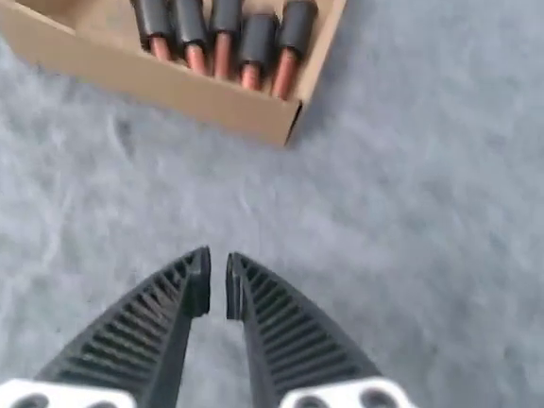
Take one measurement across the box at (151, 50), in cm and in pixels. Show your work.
Actual size ~ 15.9 cm
Edges: (12, 50), (330, 50)
Size in the image = 330 - 12 = 318 px
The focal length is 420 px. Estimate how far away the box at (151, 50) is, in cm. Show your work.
Depth = focal length * actual size / size in the image = 420 * 15.9 / 318 = 21.0 cm
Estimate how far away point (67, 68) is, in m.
0.216
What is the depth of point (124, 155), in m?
0.201
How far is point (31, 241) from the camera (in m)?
0.178
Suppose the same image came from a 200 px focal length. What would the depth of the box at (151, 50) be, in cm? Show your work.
Depth = focal length * actual size / size in the image = 200 * 15.9 / 318 = 10.0 cm
